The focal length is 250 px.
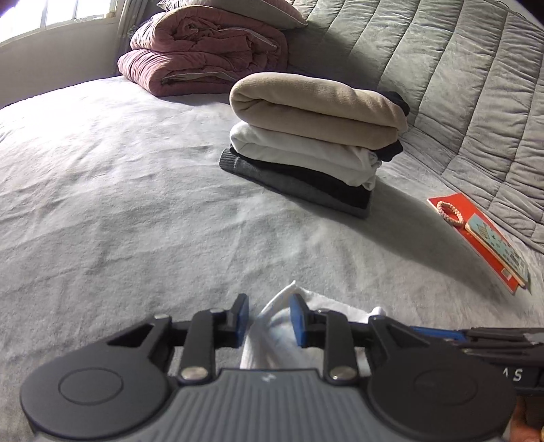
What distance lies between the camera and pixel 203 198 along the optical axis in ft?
0.867

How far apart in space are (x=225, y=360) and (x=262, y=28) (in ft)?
3.179

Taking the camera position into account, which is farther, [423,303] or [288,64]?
[288,64]

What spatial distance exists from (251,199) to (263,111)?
0.103 metres

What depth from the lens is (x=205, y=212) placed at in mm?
250

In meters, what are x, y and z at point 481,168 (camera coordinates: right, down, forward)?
(0.521, -0.173, 0.438)

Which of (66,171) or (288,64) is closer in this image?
(66,171)

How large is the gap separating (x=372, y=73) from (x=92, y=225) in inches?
30.48

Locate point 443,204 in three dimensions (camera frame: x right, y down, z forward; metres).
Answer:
(0.320, -0.064, 0.382)

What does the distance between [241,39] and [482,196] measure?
834 millimetres

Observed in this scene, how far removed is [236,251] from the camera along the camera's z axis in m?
0.217

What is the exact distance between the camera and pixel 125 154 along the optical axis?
0.312 meters

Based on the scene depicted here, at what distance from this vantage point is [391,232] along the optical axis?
0.294 metres

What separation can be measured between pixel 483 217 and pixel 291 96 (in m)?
0.473

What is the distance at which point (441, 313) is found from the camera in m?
0.204

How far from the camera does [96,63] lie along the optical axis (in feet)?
4.395

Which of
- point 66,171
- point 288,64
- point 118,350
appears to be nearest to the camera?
point 118,350

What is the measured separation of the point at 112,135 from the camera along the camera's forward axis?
0.357 m

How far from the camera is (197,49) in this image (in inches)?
23.73

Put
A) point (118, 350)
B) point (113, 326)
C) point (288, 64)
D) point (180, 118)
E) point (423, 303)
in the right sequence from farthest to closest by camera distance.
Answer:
point (288, 64) > point (180, 118) > point (423, 303) > point (113, 326) > point (118, 350)

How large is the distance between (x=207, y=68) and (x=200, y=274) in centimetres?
73.7

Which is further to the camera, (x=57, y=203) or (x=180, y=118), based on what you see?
(x=180, y=118)

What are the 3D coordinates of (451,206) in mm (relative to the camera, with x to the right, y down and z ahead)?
(339, -61, 379)
